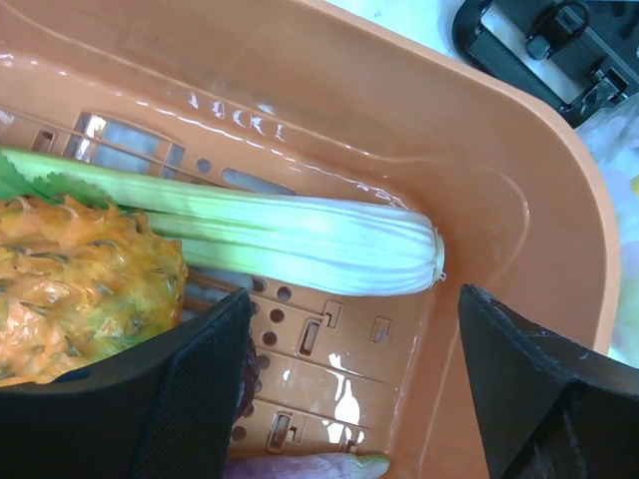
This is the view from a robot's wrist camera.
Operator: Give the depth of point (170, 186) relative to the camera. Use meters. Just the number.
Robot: 0.255
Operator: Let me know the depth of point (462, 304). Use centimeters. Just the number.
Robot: 14.0
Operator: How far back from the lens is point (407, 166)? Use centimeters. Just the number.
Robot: 25.9
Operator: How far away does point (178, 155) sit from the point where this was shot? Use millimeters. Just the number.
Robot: 292
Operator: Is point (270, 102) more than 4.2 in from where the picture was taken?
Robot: Yep.
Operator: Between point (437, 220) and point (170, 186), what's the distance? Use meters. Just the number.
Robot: 0.168
